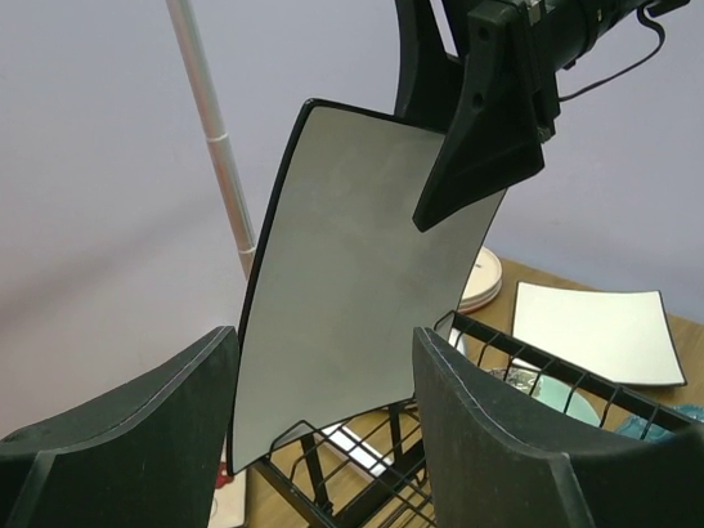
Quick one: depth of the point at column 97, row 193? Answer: 0.610 meters
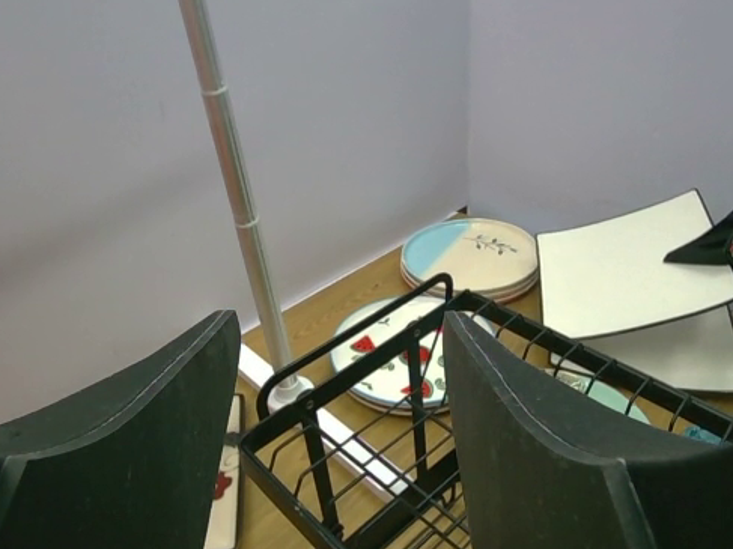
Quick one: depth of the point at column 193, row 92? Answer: 0.667 meters
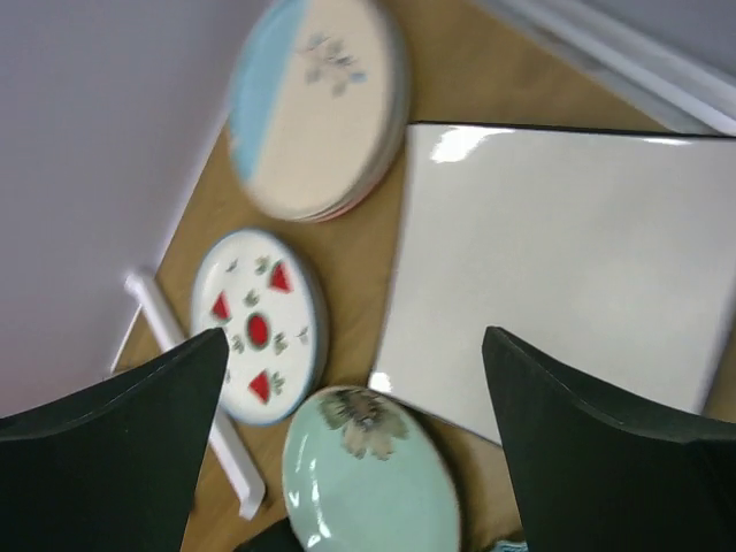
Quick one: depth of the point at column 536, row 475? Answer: 0.103 meters
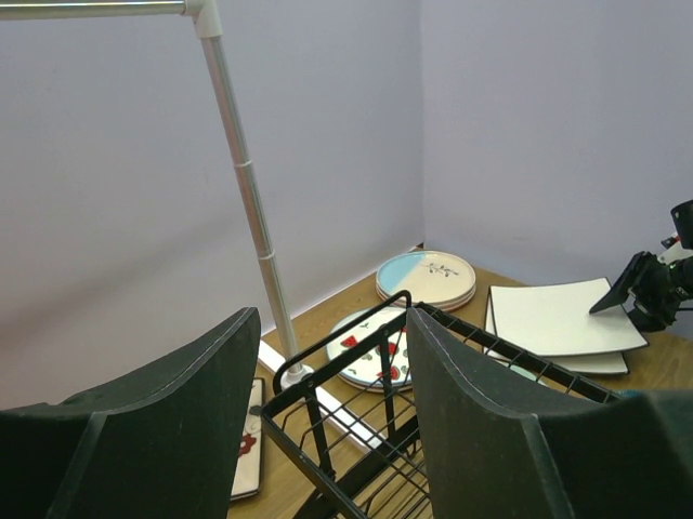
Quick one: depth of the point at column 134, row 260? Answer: 0.635 meters
